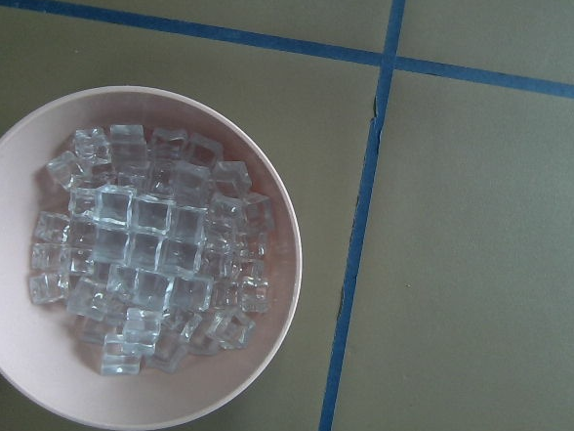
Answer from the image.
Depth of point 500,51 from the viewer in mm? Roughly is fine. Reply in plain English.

Depth: 342 millimetres.

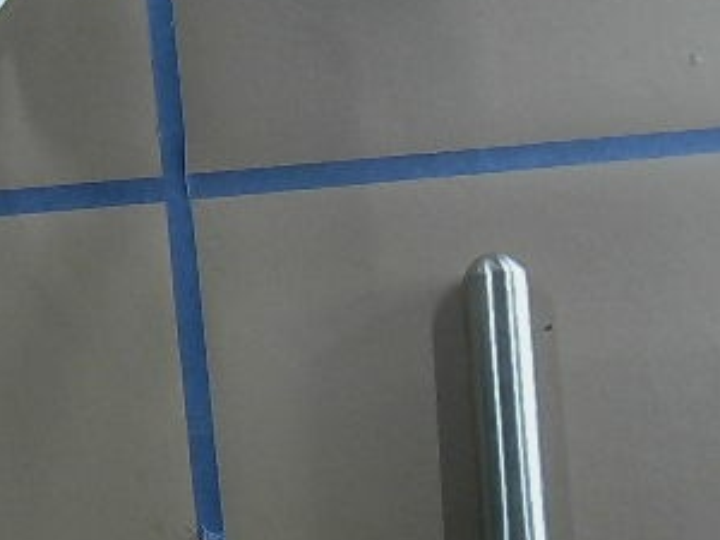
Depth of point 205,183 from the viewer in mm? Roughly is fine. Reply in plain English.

Depth: 429 millimetres.

